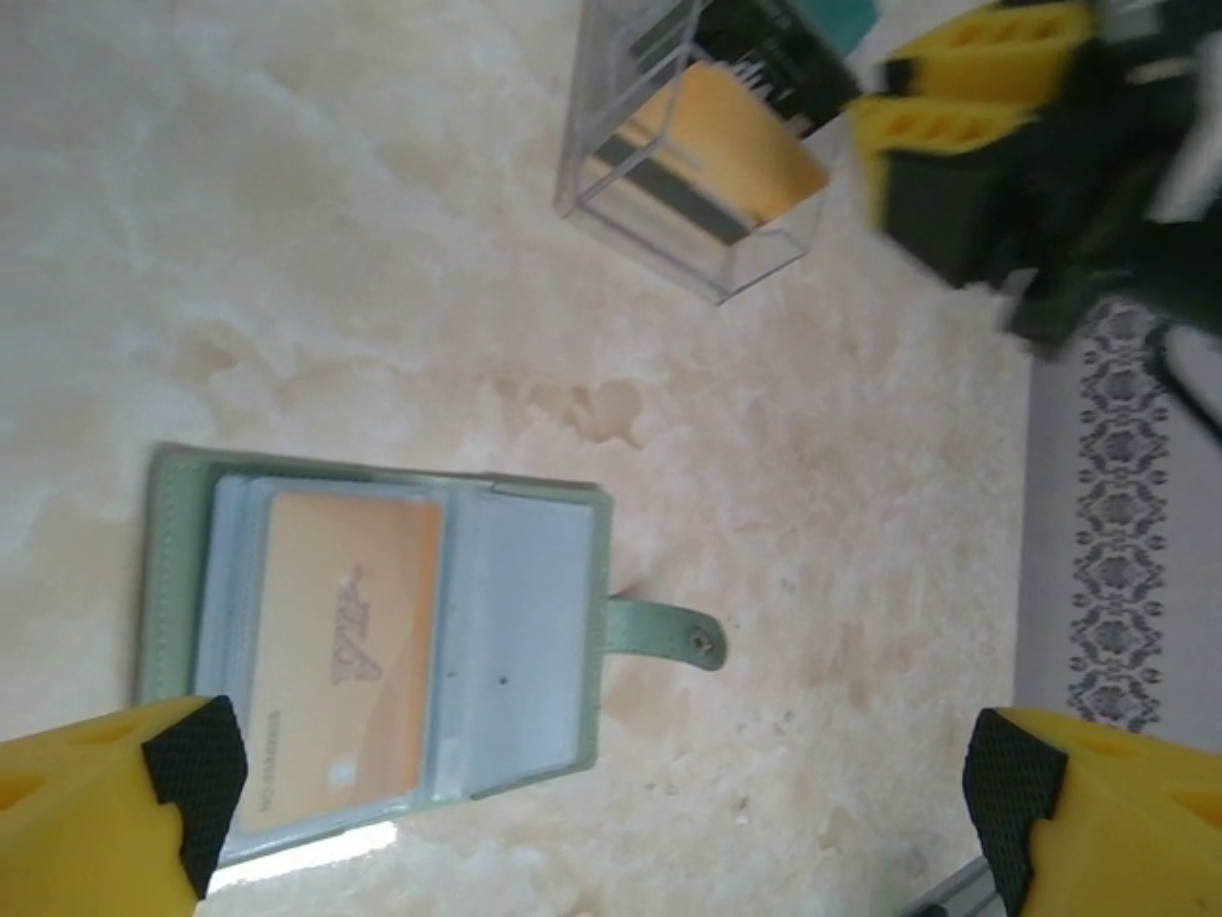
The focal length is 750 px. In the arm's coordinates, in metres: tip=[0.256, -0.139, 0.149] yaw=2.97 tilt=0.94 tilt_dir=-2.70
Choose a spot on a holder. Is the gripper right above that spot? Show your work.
Holder: at (182, 574)
Spot straight below the gripper: (200, 611)
Gap right in the picture ~ -0.004 m
Gap up in the picture ~ 0.009 m
Picture right, in the arm's axes = (cos(yaw), sin(yaw)) = (cos(2.97), sin(2.97)) = (-0.985, 0.171)
Picture up, in the arm's axes = (-sin(yaw), cos(yaw)) = (-0.171, -0.985)
Move = gap right * picture right + gap up * picture up = -0.004 * (-0.985, 0.171) + 0.009 * (-0.171, -0.985) = (0.002, -0.010) m
Target = tip + move = (0.256, -0.139) + (0.002, -0.010) = (0.258, -0.149) m
Distance to move = sqrt(0.002**2 + (-0.010)**2) = 0.010 m
Lined up (within 0.02 m)? 0.010 < 0.02, so yes
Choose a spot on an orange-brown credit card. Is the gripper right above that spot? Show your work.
Orange-brown credit card: at (344, 650)
Spot straight below the gripper: (200, 611)
Gap right in the picture ~ 0.036 m
Gap up in the picture ~ -0.015 m
Picture right, in the arm's axes = (cos(yaw), sin(yaw)) = (cos(2.97), sin(2.97)) = (-0.985, 0.171)
Picture up, in the arm's axes = (-sin(yaw), cos(yaw)) = (-0.171, -0.985)
Move = gap right * picture right + gap up * picture up = 0.036 * (-0.985, 0.171) + (-0.015) * (-0.171, -0.985) = (-0.033, 0.021) m
Target = tip + move = (0.256, -0.139) + (-0.033, 0.021) = (0.223, -0.118) m
Distance to move = sqrt((-0.033)**2 + 0.021**2) = 0.039 m
Lined up (within 0.02 m)? 0.039 >= 0.02, so no
